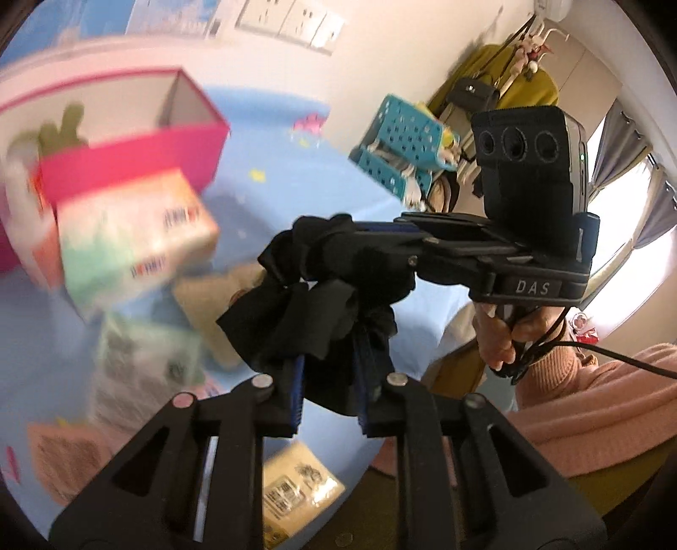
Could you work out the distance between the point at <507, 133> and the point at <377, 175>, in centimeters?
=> 77.3 cm.
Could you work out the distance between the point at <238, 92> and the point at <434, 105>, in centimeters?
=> 95.2 cm.
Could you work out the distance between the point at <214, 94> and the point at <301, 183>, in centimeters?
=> 23.1 cm.
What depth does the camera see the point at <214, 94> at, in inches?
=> 13.3 in.
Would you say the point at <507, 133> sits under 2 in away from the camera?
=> Nope.
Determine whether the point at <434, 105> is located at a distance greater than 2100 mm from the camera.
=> Nope.
